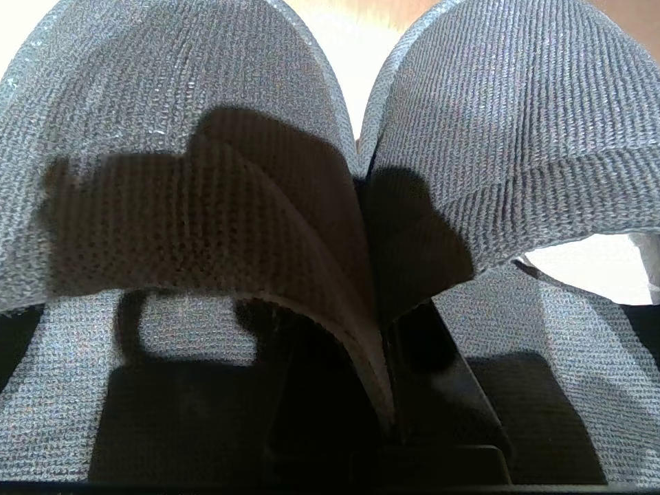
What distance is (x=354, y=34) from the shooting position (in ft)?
1.368

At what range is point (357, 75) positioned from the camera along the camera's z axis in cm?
42.3

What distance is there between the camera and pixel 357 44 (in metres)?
0.419

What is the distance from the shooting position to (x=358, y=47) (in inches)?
16.51

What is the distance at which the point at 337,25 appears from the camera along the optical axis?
41.4cm
